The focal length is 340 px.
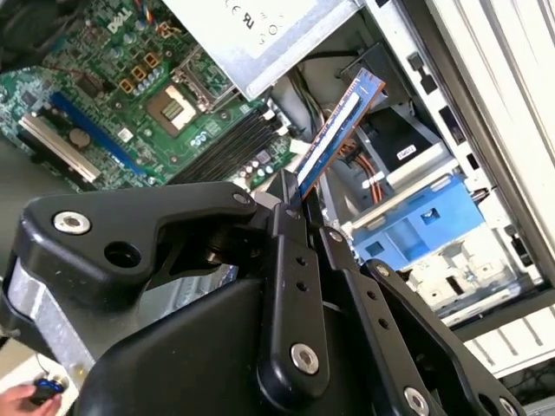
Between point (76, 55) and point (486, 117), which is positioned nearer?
point (486, 117)

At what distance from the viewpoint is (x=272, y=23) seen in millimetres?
182

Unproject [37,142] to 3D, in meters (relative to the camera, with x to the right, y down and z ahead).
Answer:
(-0.251, -0.068, 0.357)

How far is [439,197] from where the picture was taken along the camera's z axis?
221 millimetres

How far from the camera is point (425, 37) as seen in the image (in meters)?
0.17

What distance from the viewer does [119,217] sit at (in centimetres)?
7.7

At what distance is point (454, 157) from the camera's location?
212 mm

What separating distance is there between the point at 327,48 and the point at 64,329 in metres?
0.33

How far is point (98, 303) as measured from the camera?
0.07 metres

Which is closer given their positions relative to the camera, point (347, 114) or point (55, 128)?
point (347, 114)

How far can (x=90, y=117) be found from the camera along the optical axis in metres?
0.35

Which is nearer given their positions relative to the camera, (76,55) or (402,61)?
(402,61)

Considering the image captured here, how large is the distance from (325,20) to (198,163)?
0.22 m

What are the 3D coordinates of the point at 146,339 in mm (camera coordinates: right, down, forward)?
(-23, 23, 60)

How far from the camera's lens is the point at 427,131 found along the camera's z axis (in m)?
0.23

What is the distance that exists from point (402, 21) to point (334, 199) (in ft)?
0.47

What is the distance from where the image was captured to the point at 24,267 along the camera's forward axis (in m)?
0.07

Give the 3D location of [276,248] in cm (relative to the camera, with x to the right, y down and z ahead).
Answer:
(0.0, 1.1, 9.6)

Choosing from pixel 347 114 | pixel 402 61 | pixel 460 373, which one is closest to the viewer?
pixel 460 373

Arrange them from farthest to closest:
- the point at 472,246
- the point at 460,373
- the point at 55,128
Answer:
the point at 55,128, the point at 472,246, the point at 460,373

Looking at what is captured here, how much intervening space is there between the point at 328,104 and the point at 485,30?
0.18m

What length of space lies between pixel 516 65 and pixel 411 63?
56mm

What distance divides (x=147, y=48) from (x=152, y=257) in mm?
306
